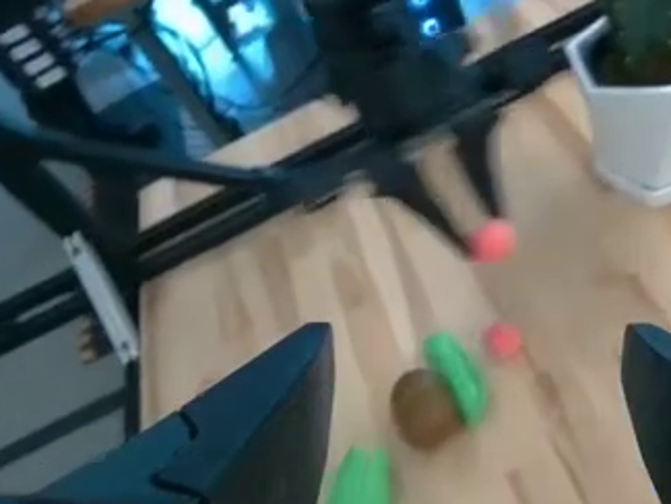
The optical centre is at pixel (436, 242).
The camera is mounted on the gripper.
<question>Give three numbers, x, y, z, in cm: the position of the green pea pod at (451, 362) relative to the camera, with axes x right, y down, z forward.</question>
<answer>(1.5, 10.5, 56.5)</answer>
<question>Where in 3D space is the brown ball, relative to the camera? Use the camera axes x right, y down, z forward and give the answer in cm.</question>
<answer>(-0.7, 13.4, 52.9)</answer>
